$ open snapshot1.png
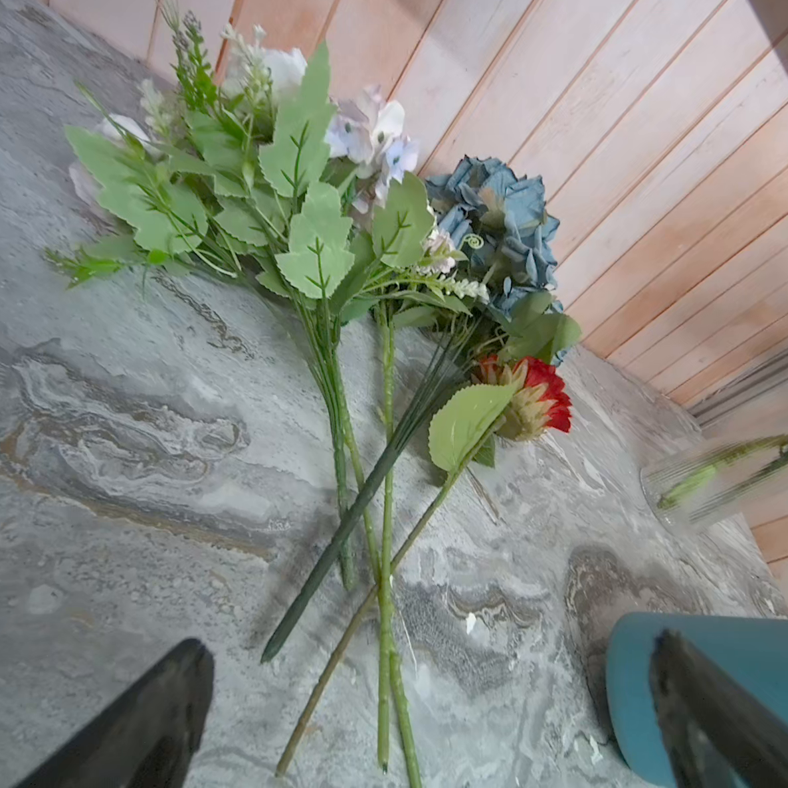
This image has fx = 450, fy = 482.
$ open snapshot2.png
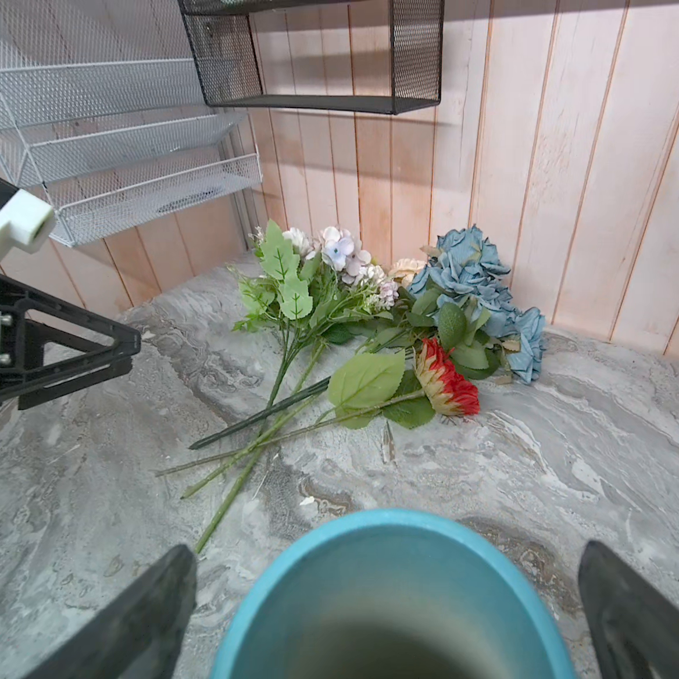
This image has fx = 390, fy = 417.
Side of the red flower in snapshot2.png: right.
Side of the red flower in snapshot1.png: right.
